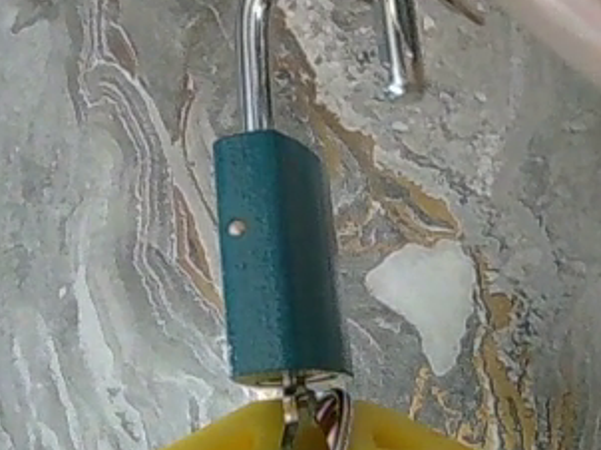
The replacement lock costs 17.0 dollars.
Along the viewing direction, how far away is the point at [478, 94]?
12.8 centimetres
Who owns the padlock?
Can't tell from the photo.
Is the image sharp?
No, it looks somewhat soft and grainy.
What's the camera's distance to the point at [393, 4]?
10.0 centimetres
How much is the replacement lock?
17.0 dollars
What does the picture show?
An open teal padlock with a metal shackle lies on a grey, marble-patterned surface, with yellow gripper fingers at the bottom edge holding a key at its base.
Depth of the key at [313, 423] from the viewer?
8.7 centimetres
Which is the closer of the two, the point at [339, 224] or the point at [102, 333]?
the point at [339, 224]
